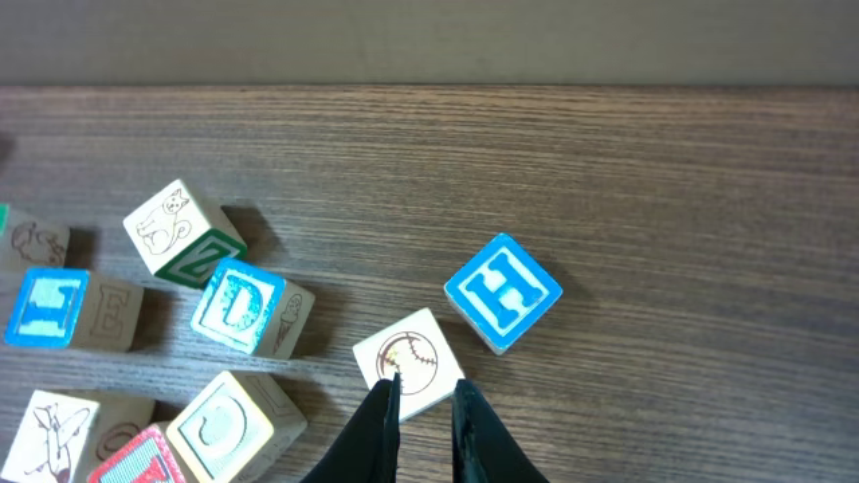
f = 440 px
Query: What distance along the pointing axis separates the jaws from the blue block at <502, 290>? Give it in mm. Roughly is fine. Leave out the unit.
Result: 57
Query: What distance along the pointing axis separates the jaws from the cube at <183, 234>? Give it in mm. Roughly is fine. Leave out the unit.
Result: 84
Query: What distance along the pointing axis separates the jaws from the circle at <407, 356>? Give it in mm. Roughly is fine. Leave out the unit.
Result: 44
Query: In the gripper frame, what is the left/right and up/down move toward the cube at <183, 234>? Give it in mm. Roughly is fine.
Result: left 96, up 2
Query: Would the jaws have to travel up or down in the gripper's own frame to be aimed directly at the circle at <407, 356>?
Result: down
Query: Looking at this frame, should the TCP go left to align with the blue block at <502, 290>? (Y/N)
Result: N
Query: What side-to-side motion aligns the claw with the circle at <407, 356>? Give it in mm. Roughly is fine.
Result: left 6
